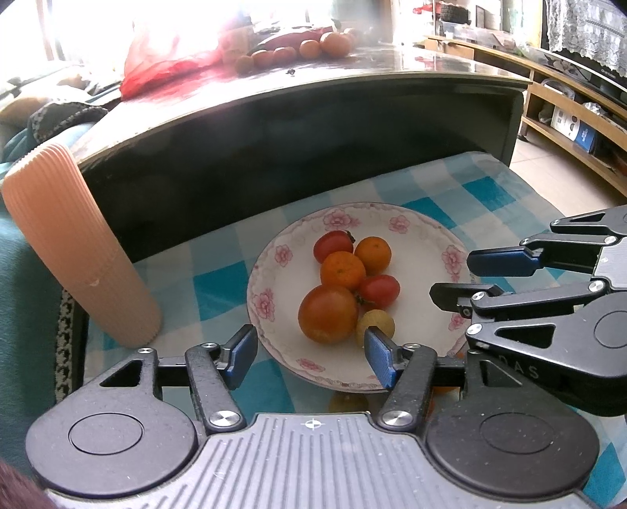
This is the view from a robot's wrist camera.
Query: Please report the distance between the lens and the point at (316,236).
Result: 10.6 inches
Query: Please tell me whether the point at (77,337) or the point at (152,394) is farther from the camera.
Result: the point at (77,337)
Query: Estimate how far from the lens the point at (432,99) is.
Result: 10.8 inches
Query: the depth at the point at (348,136)?
Result: 11.0 inches
Query: At what distance from the camera does the point at (209,244) appear?
Result: 11.7 inches
